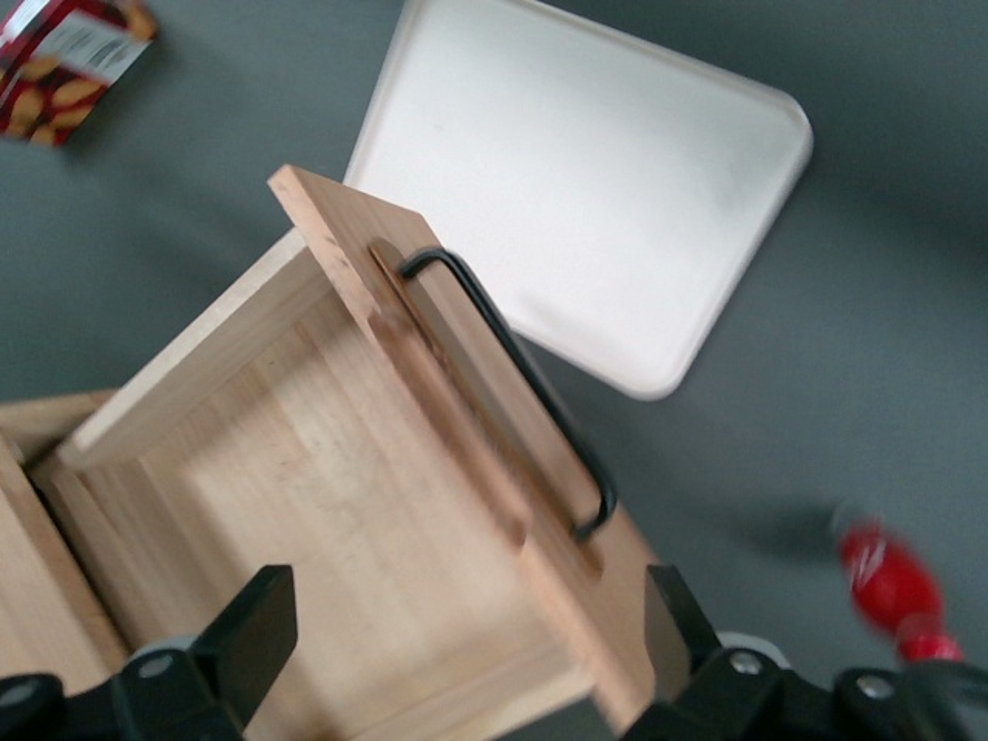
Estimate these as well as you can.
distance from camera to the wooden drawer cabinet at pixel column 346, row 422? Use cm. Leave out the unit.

37.2

